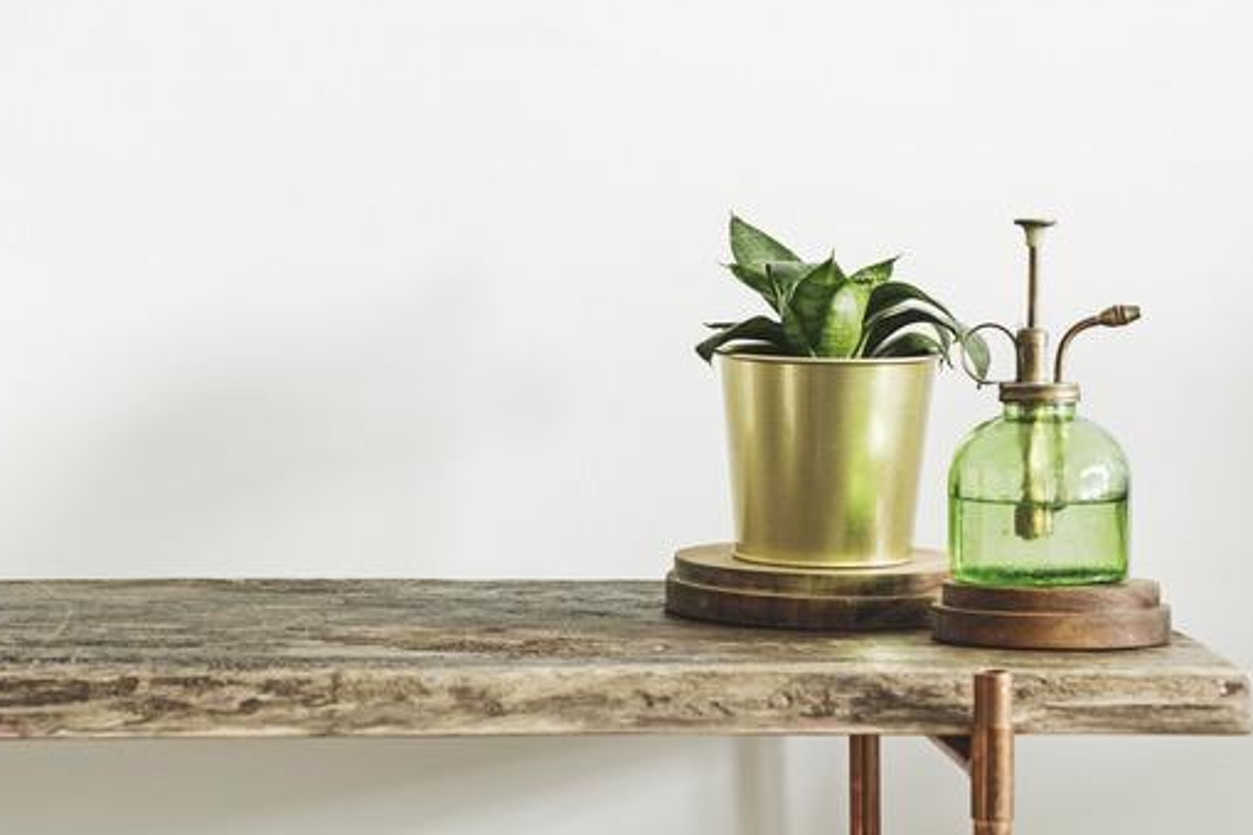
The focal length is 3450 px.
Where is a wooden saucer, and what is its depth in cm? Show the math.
Location: (801, 592)
Opposite edges: (668, 587), (931, 597)
Size in the image = √((931 - 668)² + (597 - 587)²) = 263 px
Actual size ≈ 13.1 cm
Depth = focal length × actual size / size in the image = 3450 × 13.1 / 263 = 171.8 cm
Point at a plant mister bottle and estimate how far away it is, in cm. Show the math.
Location: (1042, 469)
Opposite edges: (1032, 582), (1052, 222)
Size in the image = √((1052 - 1032)² + (582 - 222)²) = 361 px
Actual size ≈ 17.7 cm
Depth = focal length × actual size / size in the image = 3450 × 17.7 / 361 = 169.2 cm
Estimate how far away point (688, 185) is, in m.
1.957
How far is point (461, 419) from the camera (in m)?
1.958
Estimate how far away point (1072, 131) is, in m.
1.955
